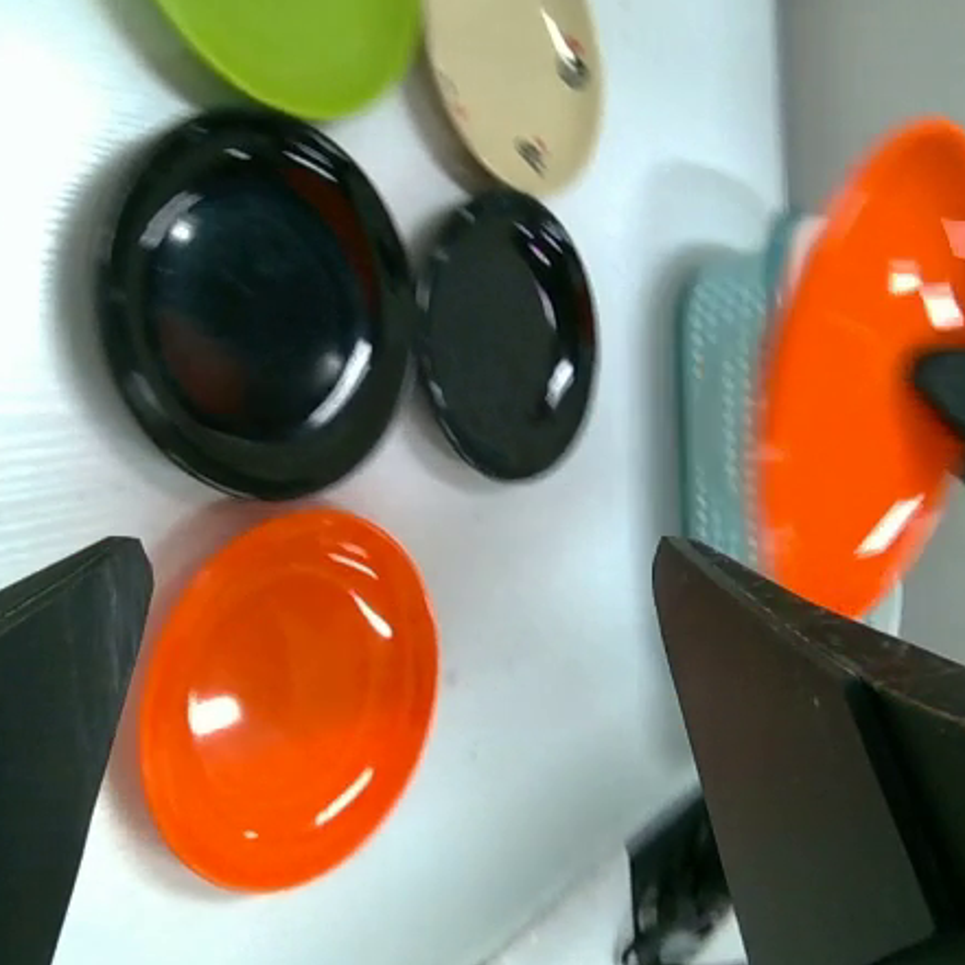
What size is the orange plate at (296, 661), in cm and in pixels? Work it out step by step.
Actual size ≈ 14.8 cm
Opposite edges: (206, 876), (370, 525)
Size in the image = √((370 − 206)² + (876 − 525)²) = 387 px
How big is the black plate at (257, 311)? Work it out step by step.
Actual size ≈ 14.7 cm
Opposite edges: (229, 491), (282, 116)
Size in the image = √((282 − 229)² + (491 − 116)²) = 379 px
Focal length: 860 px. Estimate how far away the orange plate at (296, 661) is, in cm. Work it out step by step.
Depth = focal length × actual size ÷ size in the image = 860 × 14.8 ÷ 387 = 32.9 cm
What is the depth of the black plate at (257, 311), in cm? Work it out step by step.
Depth = focal length × actual size ÷ size in the image = 860 × 14.7 ÷ 379 = 33.4 cm
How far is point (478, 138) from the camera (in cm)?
43.1
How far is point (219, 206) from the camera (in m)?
0.32
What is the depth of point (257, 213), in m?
0.33
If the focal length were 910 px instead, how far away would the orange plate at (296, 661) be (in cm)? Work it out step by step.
Depth = focal length × actual size ÷ size in the image = 910 × 14.8 ÷ 387 = 34.8 cm
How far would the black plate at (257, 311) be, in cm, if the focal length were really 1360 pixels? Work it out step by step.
Depth = focal length × actual size ÷ size in the image = 1360 × 14.7 ÷ 379 = 52.7 cm
